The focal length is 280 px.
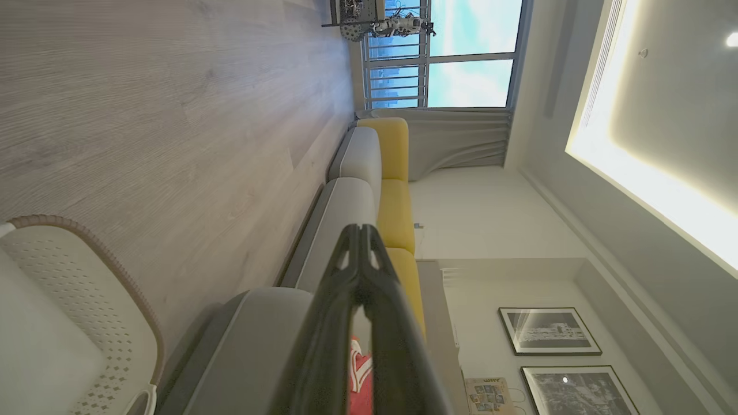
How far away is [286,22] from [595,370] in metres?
2.92

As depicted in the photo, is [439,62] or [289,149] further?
[439,62]

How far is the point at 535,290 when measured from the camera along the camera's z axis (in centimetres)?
253.6

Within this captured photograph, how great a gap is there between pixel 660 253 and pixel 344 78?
3.19 metres

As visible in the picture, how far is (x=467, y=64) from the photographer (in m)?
3.75

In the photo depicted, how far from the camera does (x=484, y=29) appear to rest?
353.9 cm

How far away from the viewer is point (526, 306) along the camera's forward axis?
2385mm

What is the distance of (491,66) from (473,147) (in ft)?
3.58

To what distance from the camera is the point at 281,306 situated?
0.69m

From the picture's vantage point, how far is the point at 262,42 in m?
1.11

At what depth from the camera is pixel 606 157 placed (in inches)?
108.90

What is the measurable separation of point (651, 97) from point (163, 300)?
138.85 inches

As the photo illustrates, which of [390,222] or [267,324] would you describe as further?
[390,222]

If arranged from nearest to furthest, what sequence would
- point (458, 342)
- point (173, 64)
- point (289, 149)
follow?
point (173, 64) < point (289, 149) < point (458, 342)

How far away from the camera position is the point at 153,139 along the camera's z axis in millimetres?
586

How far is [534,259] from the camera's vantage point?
2.50 metres

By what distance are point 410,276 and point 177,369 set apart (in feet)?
5.11

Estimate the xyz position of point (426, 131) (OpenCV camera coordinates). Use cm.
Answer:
(82.0, -90.8, 381.9)

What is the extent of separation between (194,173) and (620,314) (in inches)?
113.35

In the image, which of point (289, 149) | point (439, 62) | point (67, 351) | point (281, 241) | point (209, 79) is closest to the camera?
point (67, 351)

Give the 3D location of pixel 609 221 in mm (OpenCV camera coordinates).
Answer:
(2290, 220, 2575)

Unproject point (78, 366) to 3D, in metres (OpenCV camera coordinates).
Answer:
(-0.402, 0.236, 0.366)

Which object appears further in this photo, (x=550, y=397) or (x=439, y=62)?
(x=439, y=62)
